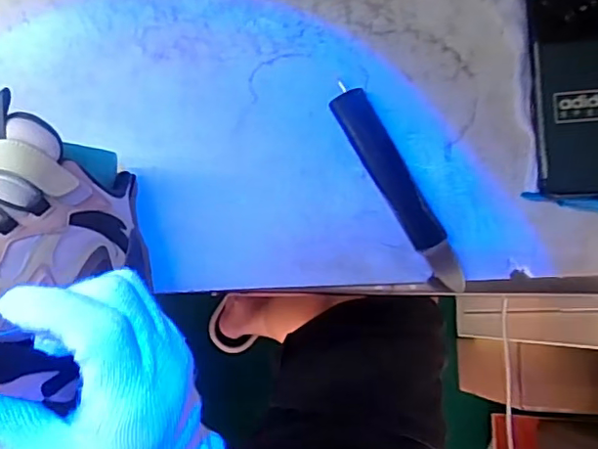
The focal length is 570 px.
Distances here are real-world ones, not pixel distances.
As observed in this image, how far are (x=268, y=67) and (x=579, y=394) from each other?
692 millimetres

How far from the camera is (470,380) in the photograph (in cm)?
109.3

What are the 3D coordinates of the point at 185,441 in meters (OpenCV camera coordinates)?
(-0.059, 0.111, 0.278)

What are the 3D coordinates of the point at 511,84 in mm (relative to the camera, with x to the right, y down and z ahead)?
(154, -104, 460)

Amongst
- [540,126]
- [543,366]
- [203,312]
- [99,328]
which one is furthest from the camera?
[203,312]

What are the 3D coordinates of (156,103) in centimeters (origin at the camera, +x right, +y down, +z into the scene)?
(-11.6, -9.6, 44.5)

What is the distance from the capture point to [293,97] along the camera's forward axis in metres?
0.46

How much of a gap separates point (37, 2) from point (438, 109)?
1.103 feet

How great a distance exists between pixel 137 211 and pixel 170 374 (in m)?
0.20

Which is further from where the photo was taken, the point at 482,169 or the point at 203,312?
the point at 203,312

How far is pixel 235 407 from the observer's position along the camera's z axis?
1.09 metres

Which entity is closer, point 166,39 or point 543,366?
point 166,39

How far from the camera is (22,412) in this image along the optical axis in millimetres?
258

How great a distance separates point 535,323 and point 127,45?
585 mm

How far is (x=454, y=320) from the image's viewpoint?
1092 mm

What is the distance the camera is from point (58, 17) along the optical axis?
452mm

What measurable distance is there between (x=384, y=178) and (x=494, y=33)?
0.14 meters

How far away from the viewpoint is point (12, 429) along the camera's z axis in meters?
0.25

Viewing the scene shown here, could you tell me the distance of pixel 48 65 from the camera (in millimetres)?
446

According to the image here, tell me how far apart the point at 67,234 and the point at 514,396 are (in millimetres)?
796

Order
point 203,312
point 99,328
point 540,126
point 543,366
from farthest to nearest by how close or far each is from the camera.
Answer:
point 203,312, point 543,366, point 540,126, point 99,328

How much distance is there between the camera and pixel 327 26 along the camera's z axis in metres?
0.47

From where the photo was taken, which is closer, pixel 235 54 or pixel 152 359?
pixel 152 359
